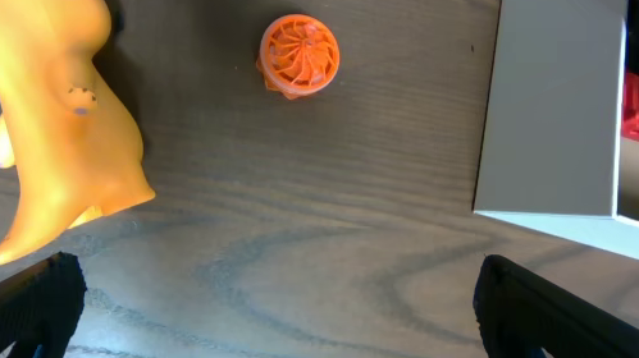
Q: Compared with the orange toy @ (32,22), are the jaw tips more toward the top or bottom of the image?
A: The jaw tips are nearer the bottom of the image than the orange toy @ (32,22).
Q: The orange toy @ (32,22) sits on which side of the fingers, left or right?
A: That's left.
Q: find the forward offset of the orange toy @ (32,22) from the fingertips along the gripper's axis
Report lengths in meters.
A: The orange toy @ (32,22) is 0.125 m ahead.
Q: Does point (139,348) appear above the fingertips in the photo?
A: No.
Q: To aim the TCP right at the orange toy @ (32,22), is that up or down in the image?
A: Up in the wrist-cam view.
